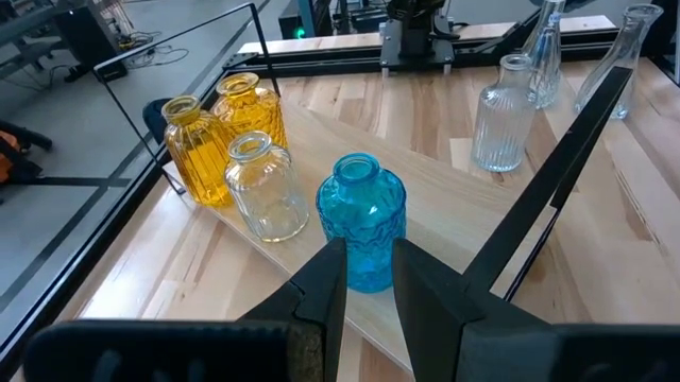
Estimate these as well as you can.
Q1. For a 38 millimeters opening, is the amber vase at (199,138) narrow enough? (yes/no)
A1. no

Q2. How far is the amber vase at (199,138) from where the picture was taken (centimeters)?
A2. 32.6

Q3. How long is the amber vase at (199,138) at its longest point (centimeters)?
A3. 11.7

